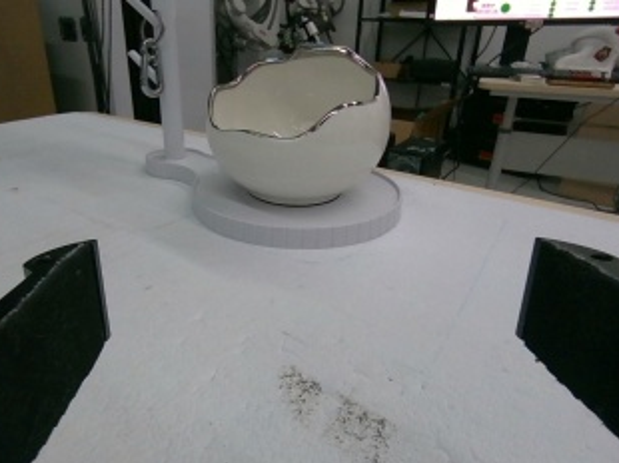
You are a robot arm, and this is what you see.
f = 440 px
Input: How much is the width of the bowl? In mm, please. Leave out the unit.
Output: 125
